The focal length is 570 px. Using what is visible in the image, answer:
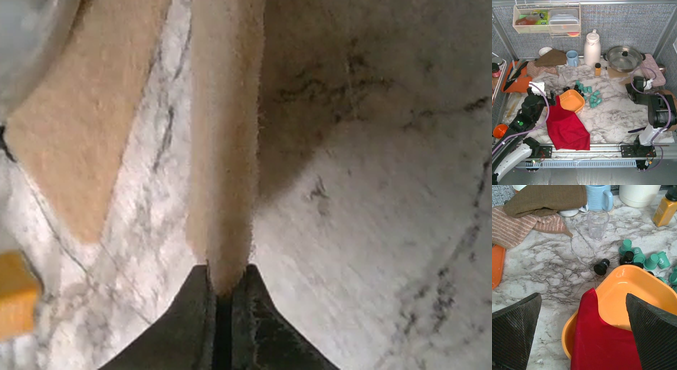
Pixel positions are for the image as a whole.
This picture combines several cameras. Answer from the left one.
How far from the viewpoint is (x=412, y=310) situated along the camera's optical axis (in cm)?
15.9

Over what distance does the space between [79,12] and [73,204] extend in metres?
0.091

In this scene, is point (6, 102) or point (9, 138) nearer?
point (6, 102)

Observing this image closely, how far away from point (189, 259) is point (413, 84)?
11.8 cm

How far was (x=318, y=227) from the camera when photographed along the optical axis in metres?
0.179

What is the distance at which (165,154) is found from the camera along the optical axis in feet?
0.756

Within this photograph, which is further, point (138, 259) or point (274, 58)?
point (138, 259)

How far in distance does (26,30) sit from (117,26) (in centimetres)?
3.7

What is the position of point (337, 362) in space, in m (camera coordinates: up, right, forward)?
(-0.057, 0.029, 0.180)

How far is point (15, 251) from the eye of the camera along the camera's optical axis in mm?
345

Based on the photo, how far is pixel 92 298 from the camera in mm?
291

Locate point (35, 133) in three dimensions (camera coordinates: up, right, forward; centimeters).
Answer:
(2.7, -11.0, 29.2)

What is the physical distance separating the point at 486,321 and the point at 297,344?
7.7 centimetres

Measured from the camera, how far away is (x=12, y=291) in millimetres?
321

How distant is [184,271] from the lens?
0.232 metres

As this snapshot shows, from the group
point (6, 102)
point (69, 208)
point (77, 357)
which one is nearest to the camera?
point (6, 102)

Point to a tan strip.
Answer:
(225,80)

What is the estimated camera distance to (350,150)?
166 mm
